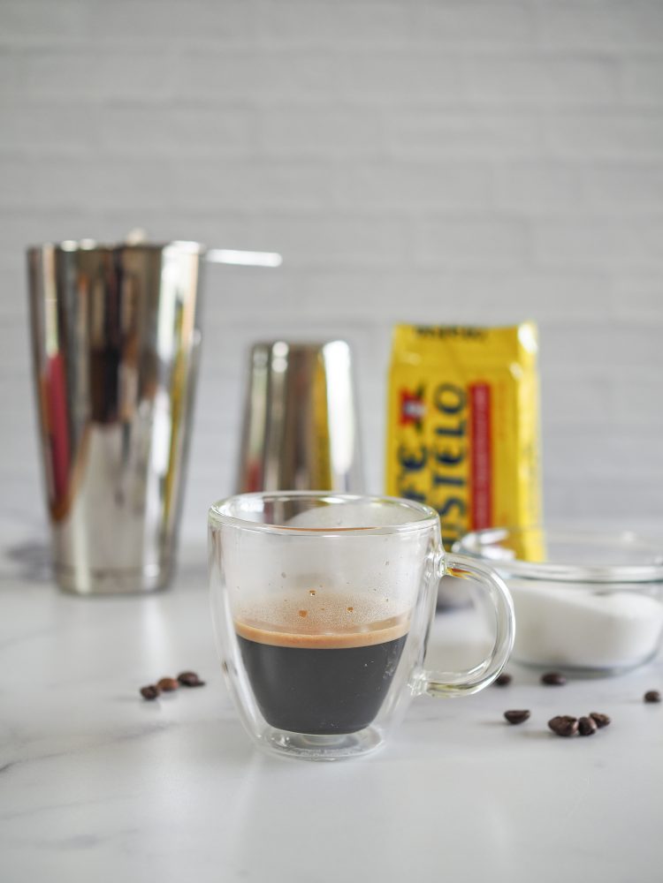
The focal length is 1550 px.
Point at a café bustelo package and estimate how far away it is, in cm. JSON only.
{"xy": [466, 424], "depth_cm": 78.0}
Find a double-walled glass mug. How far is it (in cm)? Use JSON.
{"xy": [333, 615], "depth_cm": 55.9}
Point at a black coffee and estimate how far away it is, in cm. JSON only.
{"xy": [322, 671], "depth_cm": 55.9}
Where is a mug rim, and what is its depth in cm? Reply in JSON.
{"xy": [323, 532], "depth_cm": 55.6}
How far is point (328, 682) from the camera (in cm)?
56.0
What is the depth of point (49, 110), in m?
0.936
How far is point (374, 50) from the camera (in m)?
0.941
